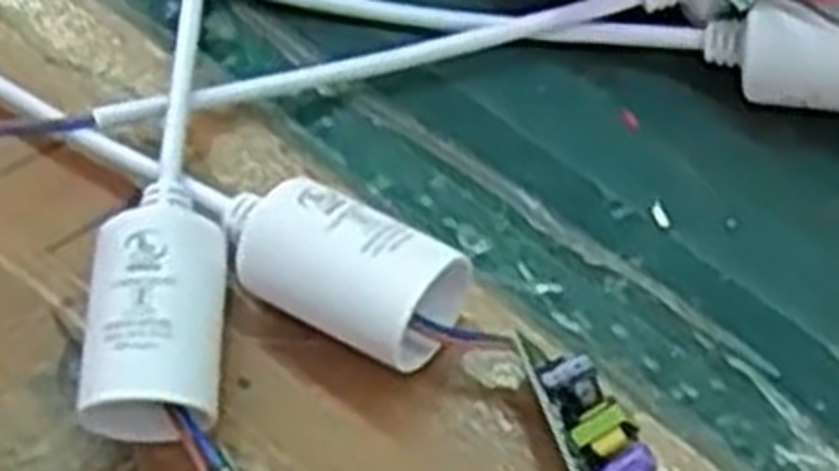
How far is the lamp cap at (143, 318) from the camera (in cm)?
30.4
